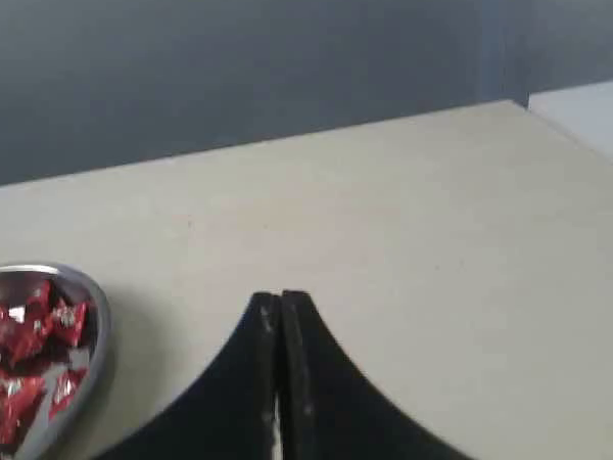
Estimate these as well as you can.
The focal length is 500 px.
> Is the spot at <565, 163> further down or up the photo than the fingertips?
Up.
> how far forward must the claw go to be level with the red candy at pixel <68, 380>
About 18.8 centimetres.
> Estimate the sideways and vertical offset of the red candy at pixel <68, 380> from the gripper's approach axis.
14.8 centimetres to the left, then 17.4 centimetres down.
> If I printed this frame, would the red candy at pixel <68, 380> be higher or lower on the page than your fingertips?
Lower.
